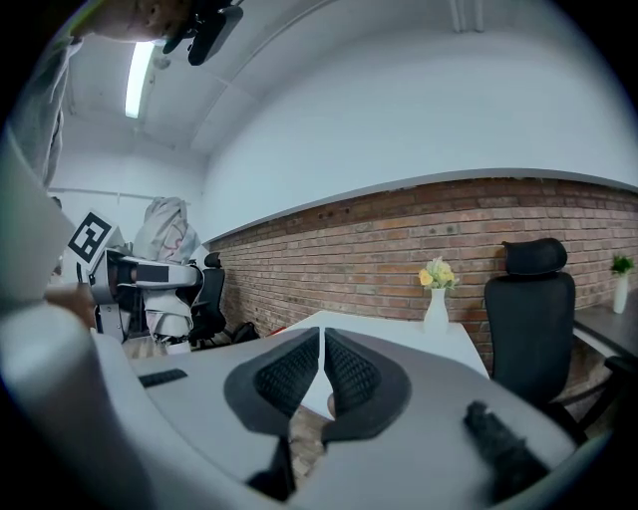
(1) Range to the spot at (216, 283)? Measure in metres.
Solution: 1.45 m
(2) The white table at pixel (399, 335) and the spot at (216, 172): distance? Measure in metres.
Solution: 2.91 m
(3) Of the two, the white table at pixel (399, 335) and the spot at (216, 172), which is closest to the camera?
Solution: the white table at pixel (399, 335)
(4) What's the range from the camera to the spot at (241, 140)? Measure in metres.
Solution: 1.50 m
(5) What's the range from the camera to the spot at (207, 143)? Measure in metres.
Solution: 1.99 m
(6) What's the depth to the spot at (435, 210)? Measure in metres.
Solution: 0.62 m
